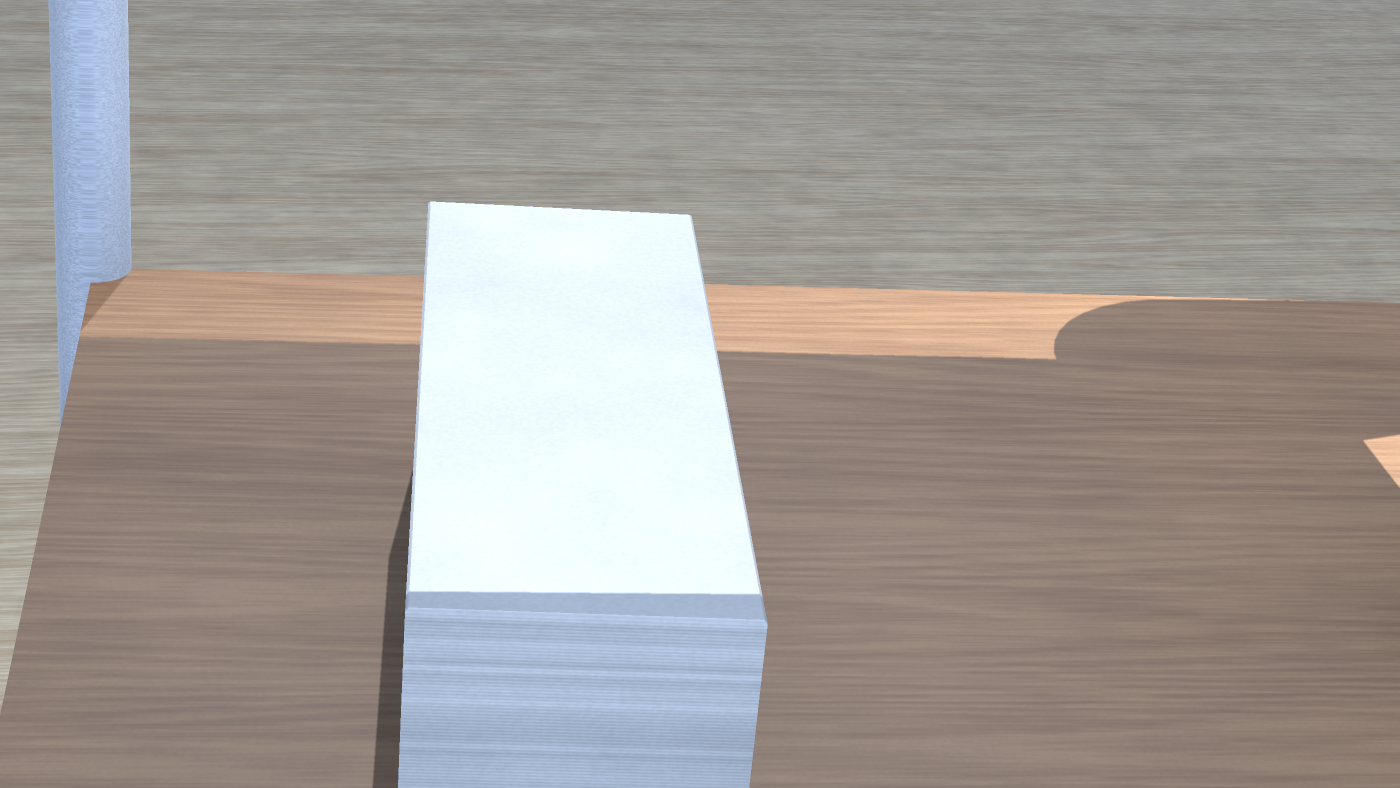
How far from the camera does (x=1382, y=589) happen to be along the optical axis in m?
0.45

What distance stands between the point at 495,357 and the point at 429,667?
0.08 metres

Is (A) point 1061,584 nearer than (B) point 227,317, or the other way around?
(A) point 1061,584

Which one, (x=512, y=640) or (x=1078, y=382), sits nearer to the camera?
(x=512, y=640)

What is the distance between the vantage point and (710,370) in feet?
1.28

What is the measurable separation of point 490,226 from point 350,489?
54 millimetres

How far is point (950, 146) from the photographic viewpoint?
4.20 metres

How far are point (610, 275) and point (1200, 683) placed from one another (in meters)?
0.12

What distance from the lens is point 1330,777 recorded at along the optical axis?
0.39m

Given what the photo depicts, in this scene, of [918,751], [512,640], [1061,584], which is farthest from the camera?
[1061,584]

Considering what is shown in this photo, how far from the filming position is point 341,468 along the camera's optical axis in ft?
1.49

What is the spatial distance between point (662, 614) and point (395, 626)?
3.75 inches

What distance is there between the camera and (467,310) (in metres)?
0.40

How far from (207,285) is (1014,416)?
0.543ft

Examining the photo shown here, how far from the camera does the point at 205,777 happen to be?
0.37m

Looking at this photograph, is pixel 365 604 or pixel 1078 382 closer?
pixel 365 604

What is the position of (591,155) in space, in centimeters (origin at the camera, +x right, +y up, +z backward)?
(-17.1, 37.6, -402.2)

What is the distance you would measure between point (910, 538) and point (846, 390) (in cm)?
5.9

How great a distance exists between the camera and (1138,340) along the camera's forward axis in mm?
535

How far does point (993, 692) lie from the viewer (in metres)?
0.41

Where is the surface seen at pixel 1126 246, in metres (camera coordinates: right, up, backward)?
(0.647, 0.224, -3.869)

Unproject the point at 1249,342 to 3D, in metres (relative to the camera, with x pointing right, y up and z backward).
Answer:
(0.116, 0.011, -0.539)

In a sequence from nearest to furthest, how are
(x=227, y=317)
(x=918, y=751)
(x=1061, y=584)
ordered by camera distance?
(x=918, y=751)
(x=1061, y=584)
(x=227, y=317)
